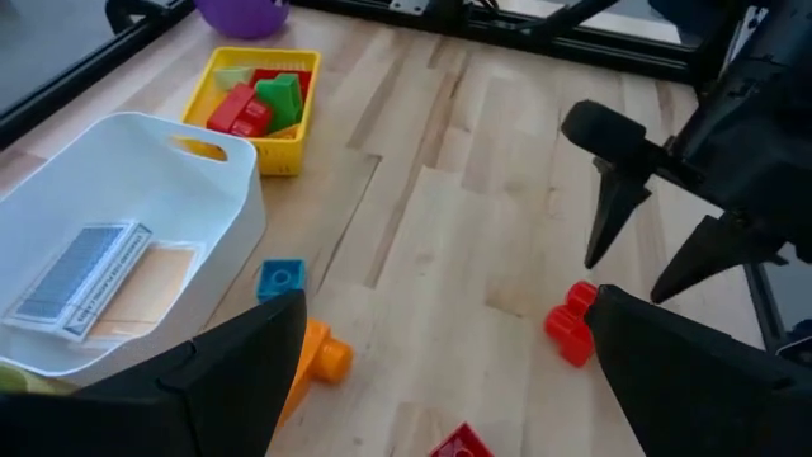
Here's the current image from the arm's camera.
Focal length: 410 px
- Assuming the lens faces north, is the red block at column 565, row 325 west or east of the small blue block at column 283, row 274? Return JSON.
- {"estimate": "east"}
- If a robot correctly reported which side of the small blue block at column 283, row 274 the red block at column 565, row 325 is on, what did it report, right or left? Return JSON.
- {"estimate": "right"}
